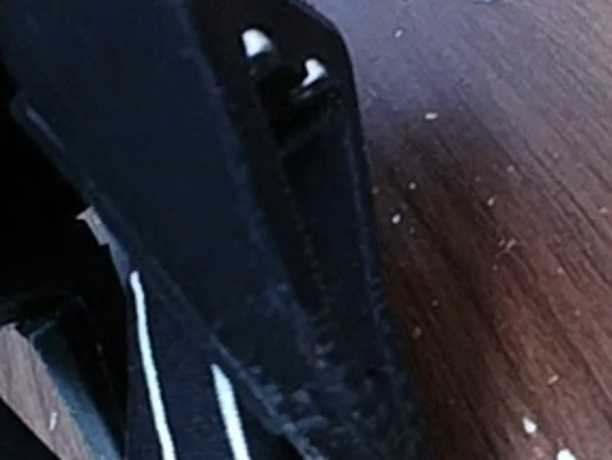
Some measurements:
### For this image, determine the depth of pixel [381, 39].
Roughly 5.6 in.

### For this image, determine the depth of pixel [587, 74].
Roughly 4.4 in.

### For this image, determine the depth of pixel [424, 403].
Roughly 4.2 in.

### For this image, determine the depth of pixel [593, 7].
Roughly 4.6 in.

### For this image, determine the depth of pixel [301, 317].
Roughly 2.8 in.

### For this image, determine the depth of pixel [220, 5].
Roughly 2.8 in.

